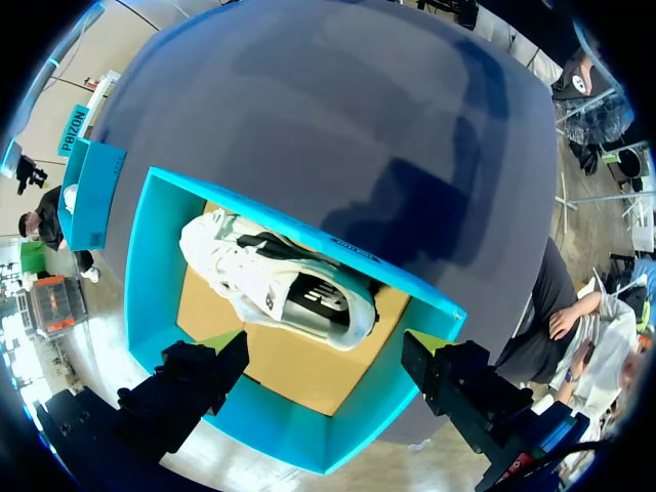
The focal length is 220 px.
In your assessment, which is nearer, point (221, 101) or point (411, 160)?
point (411, 160)

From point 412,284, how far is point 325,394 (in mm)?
277

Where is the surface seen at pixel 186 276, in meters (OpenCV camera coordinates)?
(-0.256, 0.046, 0.335)

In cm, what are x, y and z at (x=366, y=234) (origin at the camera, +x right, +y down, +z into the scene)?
(5.5, -2.3, 29.5)

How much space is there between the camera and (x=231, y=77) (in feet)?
1.015

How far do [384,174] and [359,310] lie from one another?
195mm

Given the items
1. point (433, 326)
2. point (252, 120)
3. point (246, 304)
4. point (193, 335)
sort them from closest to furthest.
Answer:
point (433, 326) < point (246, 304) < point (252, 120) < point (193, 335)

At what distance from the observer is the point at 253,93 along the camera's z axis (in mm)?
305

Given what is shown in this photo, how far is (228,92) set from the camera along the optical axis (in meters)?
0.312

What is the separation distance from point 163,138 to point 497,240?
2.265 ft

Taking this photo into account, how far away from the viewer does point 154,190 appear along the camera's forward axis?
0.202m

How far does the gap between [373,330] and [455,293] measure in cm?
13.7

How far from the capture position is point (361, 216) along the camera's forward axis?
295 millimetres

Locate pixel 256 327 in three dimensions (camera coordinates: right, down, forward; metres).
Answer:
(-0.111, 0.123, 0.321)

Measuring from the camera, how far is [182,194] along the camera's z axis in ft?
0.853

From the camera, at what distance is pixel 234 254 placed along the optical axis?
0.758ft

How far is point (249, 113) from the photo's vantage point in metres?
0.308

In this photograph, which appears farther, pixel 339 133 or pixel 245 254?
pixel 339 133

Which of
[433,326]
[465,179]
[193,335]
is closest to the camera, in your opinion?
[433,326]

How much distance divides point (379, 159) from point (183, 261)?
36.0 centimetres

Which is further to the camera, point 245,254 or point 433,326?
point 245,254

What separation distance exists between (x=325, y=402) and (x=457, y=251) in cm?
33.1

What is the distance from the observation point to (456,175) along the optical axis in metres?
0.271
